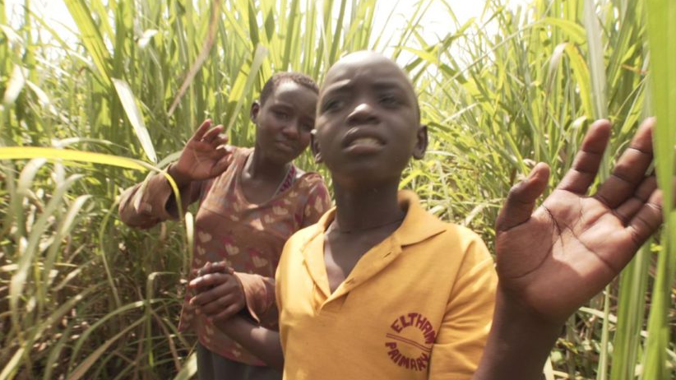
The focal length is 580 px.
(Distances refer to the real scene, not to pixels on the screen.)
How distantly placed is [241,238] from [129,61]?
0.66 metres

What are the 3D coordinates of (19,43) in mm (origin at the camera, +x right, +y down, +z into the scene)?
(-816, -376, 1466)

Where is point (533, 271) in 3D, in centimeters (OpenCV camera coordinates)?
(17, 7, 52)

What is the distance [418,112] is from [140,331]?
101 centimetres

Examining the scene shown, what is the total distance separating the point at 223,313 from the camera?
2.77ft

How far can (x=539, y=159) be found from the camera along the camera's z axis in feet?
4.50

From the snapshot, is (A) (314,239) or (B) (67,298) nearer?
(A) (314,239)

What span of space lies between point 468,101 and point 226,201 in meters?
1.07

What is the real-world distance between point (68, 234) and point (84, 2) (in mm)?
556

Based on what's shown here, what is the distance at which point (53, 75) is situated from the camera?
5.97 ft

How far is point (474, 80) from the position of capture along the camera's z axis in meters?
1.48

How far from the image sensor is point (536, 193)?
51cm

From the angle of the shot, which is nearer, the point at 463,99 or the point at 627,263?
the point at 627,263

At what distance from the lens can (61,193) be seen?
108 cm

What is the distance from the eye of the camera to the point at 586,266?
51 cm

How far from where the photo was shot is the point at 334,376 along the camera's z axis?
0.71m

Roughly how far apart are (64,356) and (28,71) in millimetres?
787

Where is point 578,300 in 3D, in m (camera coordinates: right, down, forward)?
(0.20, 0.09, 0.50)

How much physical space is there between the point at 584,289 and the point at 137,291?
4.04 ft

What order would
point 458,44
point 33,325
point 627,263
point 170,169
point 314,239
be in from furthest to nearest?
point 458,44
point 33,325
point 170,169
point 314,239
point 627,263

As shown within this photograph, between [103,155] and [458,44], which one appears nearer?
[103,155]

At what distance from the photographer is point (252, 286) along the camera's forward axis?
3.00ft

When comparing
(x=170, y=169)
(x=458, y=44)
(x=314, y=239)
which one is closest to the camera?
(x=314, y=239)
